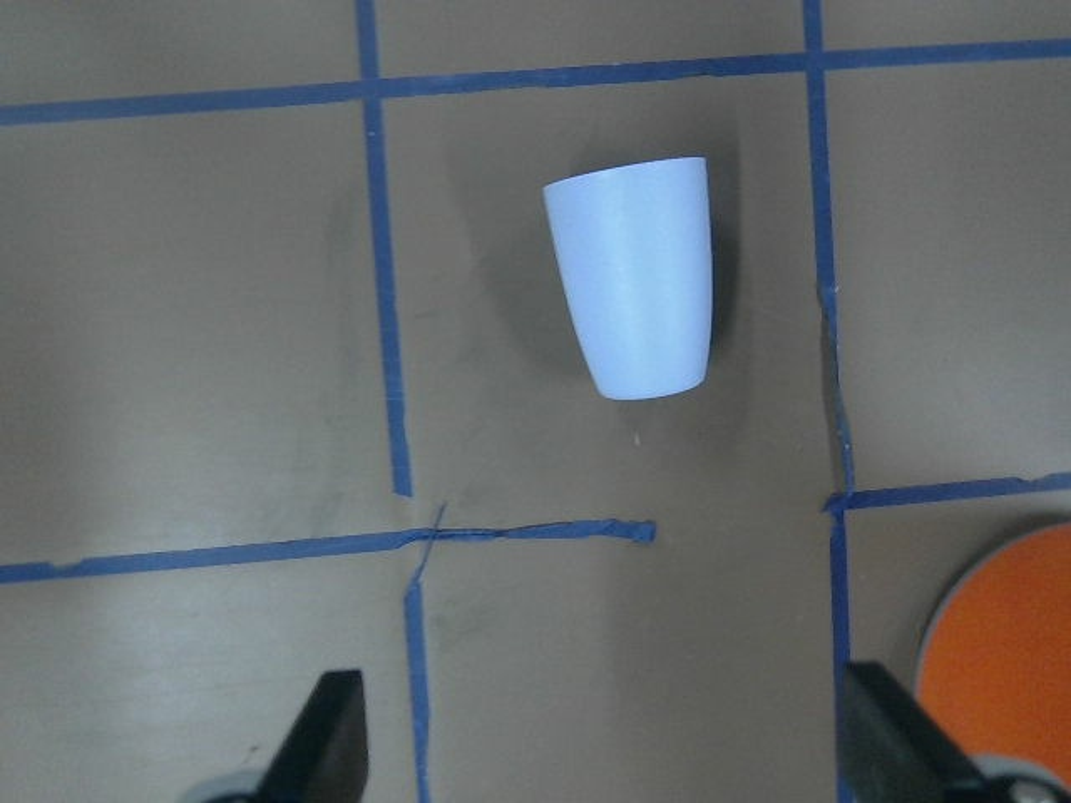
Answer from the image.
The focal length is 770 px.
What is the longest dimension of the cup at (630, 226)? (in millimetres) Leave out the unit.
107
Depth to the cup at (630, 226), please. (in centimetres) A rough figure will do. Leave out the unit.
35
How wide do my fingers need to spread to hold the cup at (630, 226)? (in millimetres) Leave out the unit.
70
